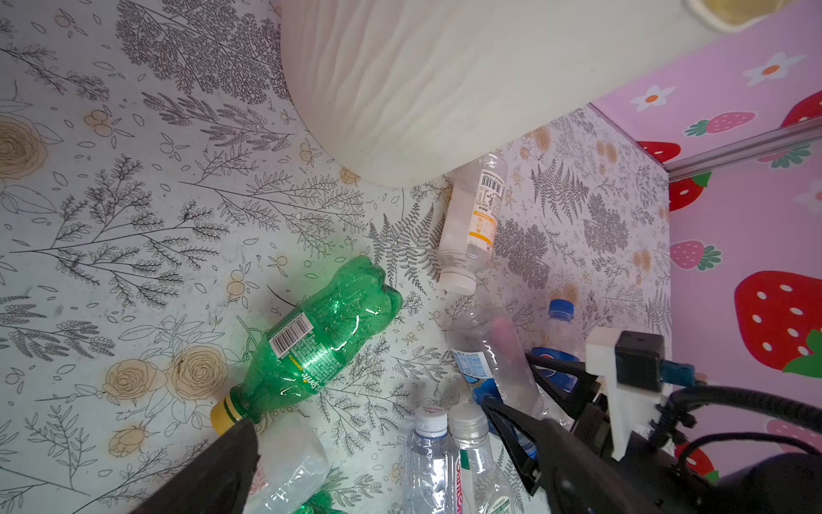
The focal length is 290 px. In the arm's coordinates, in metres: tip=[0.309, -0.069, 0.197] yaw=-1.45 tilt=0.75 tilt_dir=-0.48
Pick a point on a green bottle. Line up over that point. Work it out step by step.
Green bottle: pixel (318, 338)
Where the gripper would land: (311, 369)
Error right in the picture ≈ 0.004 m
Error up in the picture ≈ 0.021 m
Picture right, in the arm's axes = (cos(yaw), sin(yaw)) = (cos(-1.45), sin(-1.45)) = (0.121, -0.993)
Picture up, in the arm's axes = (-sin(yaw), cos(yaw)) = (0.993, 0.121)
Move = error right · picture right + error up · picture up = 0.004 · (0.121, -0.993) + 0.021 · (0.993, 0.121) = (0.021, -0.001) m
New position = tip + move = (0.309, -0.069) + (0.021, -0.001) = (0.330, -0.070) m
Distance to move = √(0.021² + (-0.001)²) = 0.021 m
Lined up already (within 0.02 m)? 0.021 ≥ 0.02, so no
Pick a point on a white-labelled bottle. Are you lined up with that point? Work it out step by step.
White-labelled bottle: pixel (469, 231)
Where the gripper would land: (311, 369)
Error right in the picture ≈ 0.159 m
Error up in the picture ≈ 0.117 m
Picture right, in the arm's axes = (cos(yaw), sin(yaw)) = (cos(-1.45), sin(-1.45)) = (0.121, -0.993)
Picture up, in the arm's axes = (-sin(yaw), cos(yaw)) = (0.993, 0.121)
Move = error right · picture right + error up · picture up = 0.159 · (0.121, -0.993) + 0.117 · (0.993, 0.121) = (0.135, -0.144) m
New position = tip + move = (0.309, -0.069) + (0.135, -0.144) = (0.444, -0.213) m
Distance to move = √(0.135² + (-0.144)²) = 0.197 m
Lined up (within 0.02 m)? 0.197 ≥ 0.02, so no
